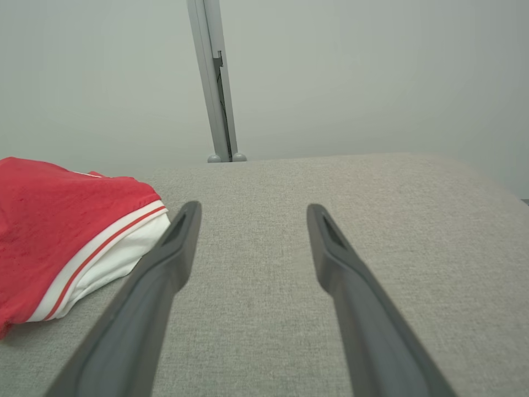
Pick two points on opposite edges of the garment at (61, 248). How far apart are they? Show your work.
Real size ≈ 13.3 cm
Opposite edges: (30, 160), (79, 299)
Apparent size = √((79 − 30)² + (299 − 160)²) = 147 px
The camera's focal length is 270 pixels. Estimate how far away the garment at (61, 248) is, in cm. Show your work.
Distance from the camera = focal length × real size ÷ apparent size = 270 × 13.3 ÷ 147 = 24.4 cm
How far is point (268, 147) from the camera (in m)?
0.738
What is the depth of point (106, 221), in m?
0.250
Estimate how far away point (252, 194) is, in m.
0.356
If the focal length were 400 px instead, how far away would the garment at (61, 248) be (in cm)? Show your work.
Distance from the camera = focal length × real size ÷ apparent size = 400 × 13.3 ÷ 147 = 36.2 cm
